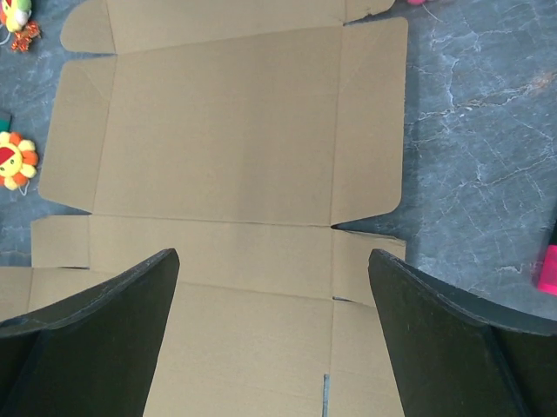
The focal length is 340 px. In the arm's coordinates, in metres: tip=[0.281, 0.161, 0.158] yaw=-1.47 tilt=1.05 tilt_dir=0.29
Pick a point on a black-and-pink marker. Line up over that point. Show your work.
Black-and-pink marker: at (548, 278)
Where the gripper would land: (328, 258)
Error right in the image ≈ 0.152 m
Error up in the image ≈ -0.016 m
Image right, in the arm's axes = (cos(yaw), sin(yaw)) = (cos(-1.47), sin(-1.47)) = (0.101, -0.995)
Image up, in the arm's axes = (-sin(yaw), cos(yaw)) = (0.995, 0.101)
Move = error right · image right + error up · image up = 0.152 · (0.101, -0.995) + (-0.016) · (0.995, 0.101) = (-0.001, -0.153) m
Target = tip + move = (0.281, 0.161) + (-0.001, -0.153) = (0.280, 0.008) m
Length of the move = √((-0.001)² + (-0.153)²) = 0.153 m
Lined up to begin with (within 0.02 m)? 0.153 ≥ 0.02, so no
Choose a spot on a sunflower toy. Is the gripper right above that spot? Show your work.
Sunflower toy: at (18, 156)
Where the gripper would land: (328, 258)
Error right in the image ≈ -0.348 m
Error up in the image ≈ 0.118 m
Image right, in the arm's axes = (cos(yaw), sin(yaw)) = (cos(-1.47), sin(-1.47)) = (0.101, -0.995)
Image up, in the arm's axes = (-sin(yaw), cos(yaw)) = (0.995, 0.101)
Move = error right · image right + error up · image up = -0.348 · (0.101, -0.995) + 0.118 · (0.995, 0.101) = (0.082, 0.358) m
Target = tip + move = (0.281, 0.161) + (0.082, 0.358) = (0.363, 0.519) m
Length of the move = √(0.082² + 0.358²) = 0.367 m
Lined up (within 0.02 m)? 0.367 ≥ 0.02, so no
